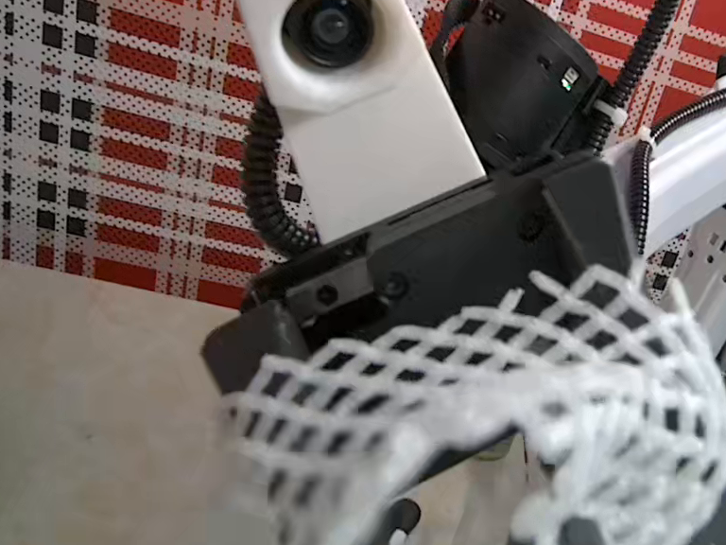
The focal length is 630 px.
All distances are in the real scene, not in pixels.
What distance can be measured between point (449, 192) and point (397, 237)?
0.061 ft

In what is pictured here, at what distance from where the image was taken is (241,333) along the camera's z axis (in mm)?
175

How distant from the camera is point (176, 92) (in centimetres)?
76.0

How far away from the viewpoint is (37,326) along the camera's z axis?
748 mm

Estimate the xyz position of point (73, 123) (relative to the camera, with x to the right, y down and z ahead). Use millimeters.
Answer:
(-297, -157, 796)

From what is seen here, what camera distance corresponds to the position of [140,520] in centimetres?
58.5

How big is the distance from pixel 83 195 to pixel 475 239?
0.74 m

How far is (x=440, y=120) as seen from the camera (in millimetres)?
168

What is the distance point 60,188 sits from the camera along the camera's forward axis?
0.84 m

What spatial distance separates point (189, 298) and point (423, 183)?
0.74 metres

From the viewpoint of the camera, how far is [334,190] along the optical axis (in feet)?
0.57

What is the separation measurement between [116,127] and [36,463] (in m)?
0.34

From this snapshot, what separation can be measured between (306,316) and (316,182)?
3.4cm

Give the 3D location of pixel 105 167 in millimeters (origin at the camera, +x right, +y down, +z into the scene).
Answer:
(-271, -116, 816)

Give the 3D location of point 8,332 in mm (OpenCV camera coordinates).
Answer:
(-316, 46, 737)

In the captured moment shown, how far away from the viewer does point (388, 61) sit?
6.25 inches

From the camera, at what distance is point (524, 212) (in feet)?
0.56
